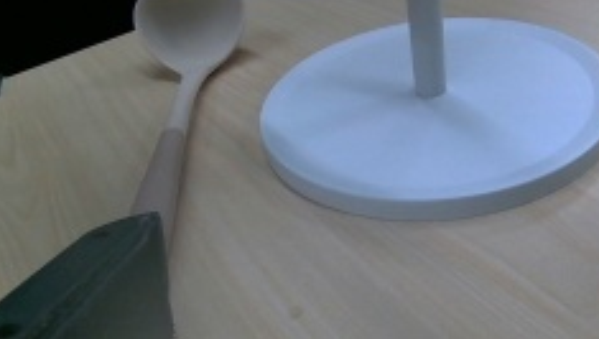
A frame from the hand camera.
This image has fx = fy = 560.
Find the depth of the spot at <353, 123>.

~31.7 cm

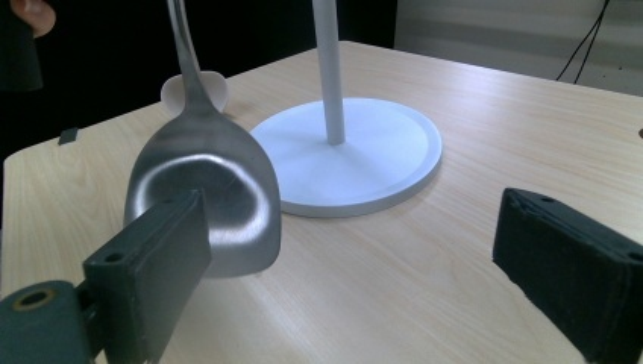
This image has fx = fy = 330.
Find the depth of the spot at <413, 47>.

~157.1 cm

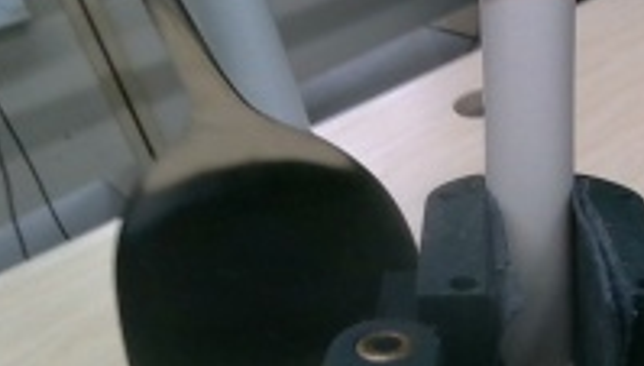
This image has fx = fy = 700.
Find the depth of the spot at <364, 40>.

~175.2 cm

